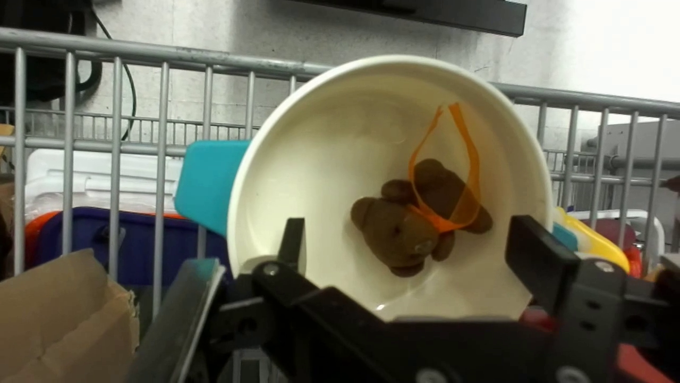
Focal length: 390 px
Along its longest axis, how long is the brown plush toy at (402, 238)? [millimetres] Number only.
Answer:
46
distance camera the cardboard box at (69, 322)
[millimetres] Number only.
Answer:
152
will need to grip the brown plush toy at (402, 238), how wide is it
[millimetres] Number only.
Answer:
27
